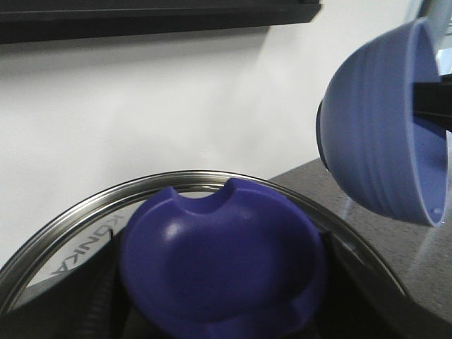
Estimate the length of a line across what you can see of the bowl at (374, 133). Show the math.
True size ≈ 12.6 cm
Edge pixels: (370, 41), (390, 216)
Size in the image = √((390 - 370)² + (216 - 41)²) = 176 px
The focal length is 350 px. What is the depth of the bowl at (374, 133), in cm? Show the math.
Depth = focal length · true size / size in the image = 350 · 12.6 / 176 = 25.1 cm
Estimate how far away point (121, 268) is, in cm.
9.0
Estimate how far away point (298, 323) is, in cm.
9.3
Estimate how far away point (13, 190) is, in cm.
35.7
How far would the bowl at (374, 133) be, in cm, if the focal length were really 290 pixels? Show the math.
Depth = focal length · true size / size in the image = 290 · 12.6 / 176 = 20.8 cm
